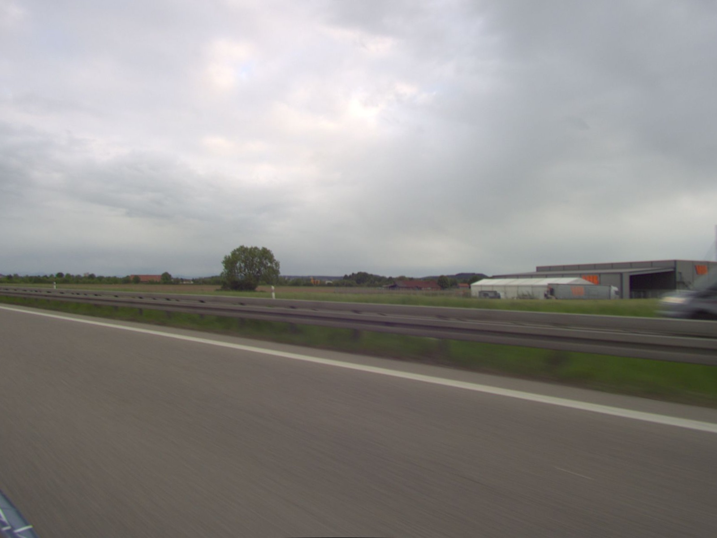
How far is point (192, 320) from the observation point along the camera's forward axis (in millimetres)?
13668

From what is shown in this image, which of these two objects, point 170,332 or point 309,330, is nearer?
point 309,330

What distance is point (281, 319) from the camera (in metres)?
10.3

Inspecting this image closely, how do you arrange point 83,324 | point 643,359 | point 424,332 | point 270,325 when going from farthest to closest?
point 83,324, point 270,325, point 424,332, point 643,359

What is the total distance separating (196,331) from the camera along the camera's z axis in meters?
11.7

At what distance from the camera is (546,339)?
6664 millimetres

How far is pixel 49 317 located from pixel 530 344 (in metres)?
17.4

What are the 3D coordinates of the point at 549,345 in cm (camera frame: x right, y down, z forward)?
(277, 108, 663)

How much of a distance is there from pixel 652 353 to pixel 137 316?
589 inches

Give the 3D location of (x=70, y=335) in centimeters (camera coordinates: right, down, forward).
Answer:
(-738, 166, 1117)

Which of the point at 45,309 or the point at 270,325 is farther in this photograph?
the point at 45,309

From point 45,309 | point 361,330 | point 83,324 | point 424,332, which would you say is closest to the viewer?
point 424,332

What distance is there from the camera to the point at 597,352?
6299mm

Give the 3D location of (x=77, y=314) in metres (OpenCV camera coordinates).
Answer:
(-11.09, 1.73, 17.23)

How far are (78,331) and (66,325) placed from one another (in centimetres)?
194

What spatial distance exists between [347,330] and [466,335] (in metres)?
2.94

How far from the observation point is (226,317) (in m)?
11.7

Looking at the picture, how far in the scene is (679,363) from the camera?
20.4ft

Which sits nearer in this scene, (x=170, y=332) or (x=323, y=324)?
(x=323, y=324)

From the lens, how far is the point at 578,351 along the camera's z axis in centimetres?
668

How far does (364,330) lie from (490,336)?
253 cm

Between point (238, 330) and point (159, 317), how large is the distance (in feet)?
15.6

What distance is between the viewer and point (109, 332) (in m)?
11.7
